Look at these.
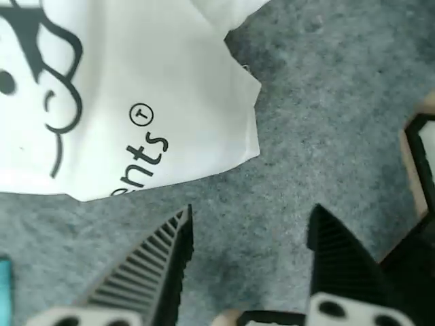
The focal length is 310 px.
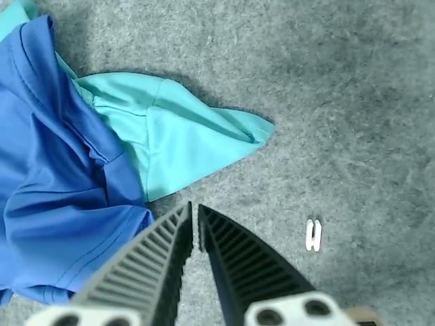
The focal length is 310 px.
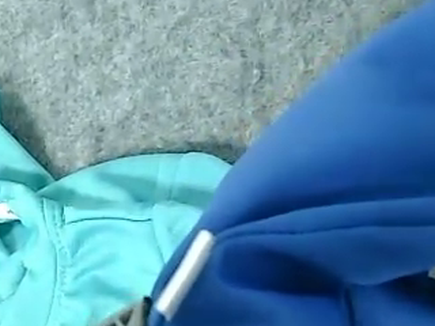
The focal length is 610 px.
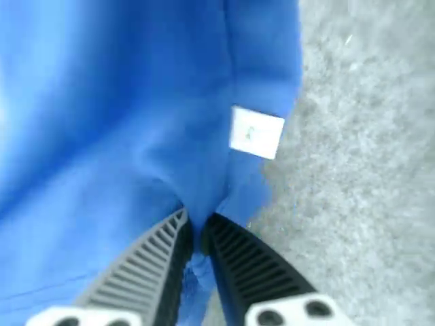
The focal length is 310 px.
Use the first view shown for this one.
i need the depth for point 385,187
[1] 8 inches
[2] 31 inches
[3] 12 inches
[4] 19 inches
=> [1] 8 inches
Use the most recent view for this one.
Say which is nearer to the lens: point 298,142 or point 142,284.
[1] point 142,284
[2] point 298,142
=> [1] point 142,284
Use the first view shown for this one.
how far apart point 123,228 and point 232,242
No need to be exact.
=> 3 inches
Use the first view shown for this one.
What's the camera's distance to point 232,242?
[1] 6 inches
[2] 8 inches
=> [2] 8 inches
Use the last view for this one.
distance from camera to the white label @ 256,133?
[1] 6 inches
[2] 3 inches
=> [1] 6 inches
